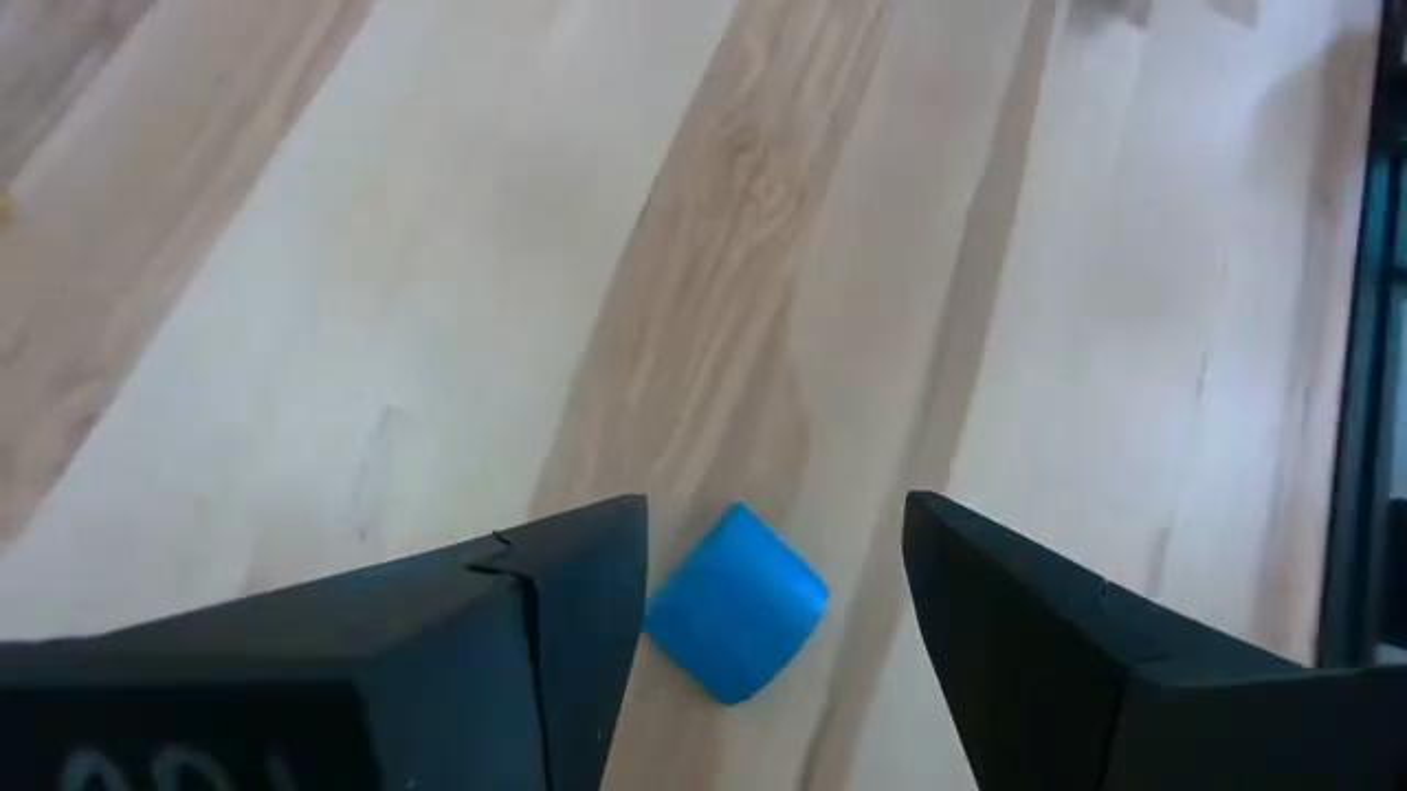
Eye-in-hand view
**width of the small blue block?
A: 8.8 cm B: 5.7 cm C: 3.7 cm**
C

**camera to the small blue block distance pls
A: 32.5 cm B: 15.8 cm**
B

